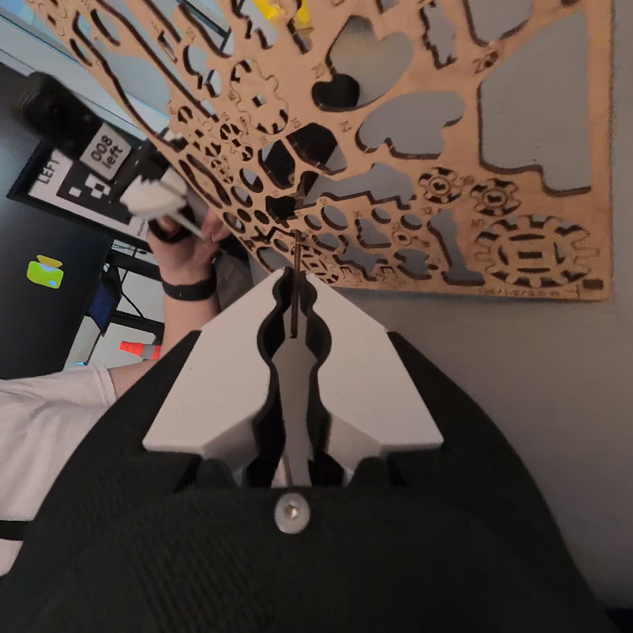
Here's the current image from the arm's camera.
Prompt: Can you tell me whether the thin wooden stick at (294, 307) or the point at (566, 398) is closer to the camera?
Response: The point at (566, 398)

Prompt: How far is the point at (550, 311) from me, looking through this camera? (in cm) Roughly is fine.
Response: Around 11 centimeters

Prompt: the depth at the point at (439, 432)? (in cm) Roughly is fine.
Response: Around 7 centimeters

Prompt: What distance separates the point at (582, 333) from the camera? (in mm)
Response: Around 103 millimeters

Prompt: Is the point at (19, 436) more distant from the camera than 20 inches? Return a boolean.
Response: False

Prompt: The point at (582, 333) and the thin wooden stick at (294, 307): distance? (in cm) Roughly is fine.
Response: Around 10 centimeters

